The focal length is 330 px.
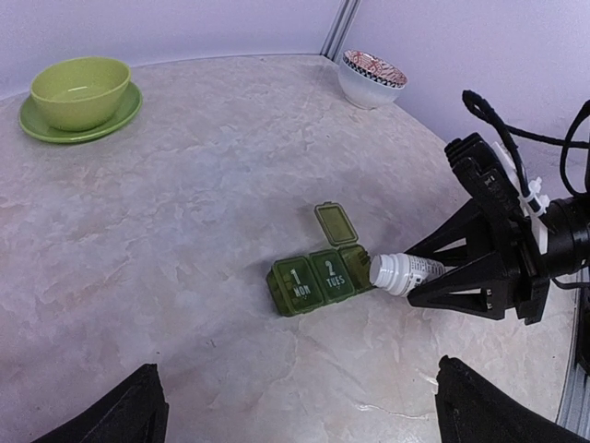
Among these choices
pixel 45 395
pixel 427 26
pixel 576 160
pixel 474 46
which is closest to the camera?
pixel 45 395

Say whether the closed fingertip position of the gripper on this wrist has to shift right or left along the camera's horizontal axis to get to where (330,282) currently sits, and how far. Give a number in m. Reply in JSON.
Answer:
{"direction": "right", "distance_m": 0.024}

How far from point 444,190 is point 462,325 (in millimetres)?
222

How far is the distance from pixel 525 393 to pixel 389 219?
0.798 feet

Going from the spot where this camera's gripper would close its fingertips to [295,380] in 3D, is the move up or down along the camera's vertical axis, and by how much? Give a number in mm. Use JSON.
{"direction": "down", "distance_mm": 55}

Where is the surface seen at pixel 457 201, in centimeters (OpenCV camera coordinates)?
(23.1, -2.9, 42.7)

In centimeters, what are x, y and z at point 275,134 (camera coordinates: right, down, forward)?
(-2.6, -10.7, 38.9)

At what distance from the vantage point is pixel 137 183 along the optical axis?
27.0 cm

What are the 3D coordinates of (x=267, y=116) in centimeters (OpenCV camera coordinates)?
(-3.7, -13.8, 41.2)

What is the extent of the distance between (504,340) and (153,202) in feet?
1.217

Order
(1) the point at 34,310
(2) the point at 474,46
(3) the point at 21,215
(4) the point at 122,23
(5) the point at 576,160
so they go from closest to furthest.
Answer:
(1) the point at 34,310
(3) the point at 21,215
(4) the point at 122,23
(5) the point at 576,160
(2) the point at 474,46

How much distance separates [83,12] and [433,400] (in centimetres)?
59.5

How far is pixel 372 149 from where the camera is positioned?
44.4cm

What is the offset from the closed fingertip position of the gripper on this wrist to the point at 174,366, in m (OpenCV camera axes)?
(-0.078, 0.040, 0.087)

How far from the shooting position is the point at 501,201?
16.3cm

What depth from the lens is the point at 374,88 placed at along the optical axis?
0.471 m

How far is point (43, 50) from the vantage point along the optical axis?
0.309 metres

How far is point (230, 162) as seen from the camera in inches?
12.88

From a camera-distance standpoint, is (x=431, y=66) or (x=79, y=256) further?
(x=431, y=66)

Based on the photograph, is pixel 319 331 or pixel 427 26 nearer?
pixel 319 331

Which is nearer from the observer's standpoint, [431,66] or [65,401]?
[65,401]

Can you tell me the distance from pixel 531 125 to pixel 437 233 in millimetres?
464

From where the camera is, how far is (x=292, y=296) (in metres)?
0.217

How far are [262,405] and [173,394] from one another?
0.056 meters

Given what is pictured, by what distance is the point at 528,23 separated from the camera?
416 mm

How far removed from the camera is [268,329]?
0.221m

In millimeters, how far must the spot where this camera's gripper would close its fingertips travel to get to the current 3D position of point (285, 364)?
121
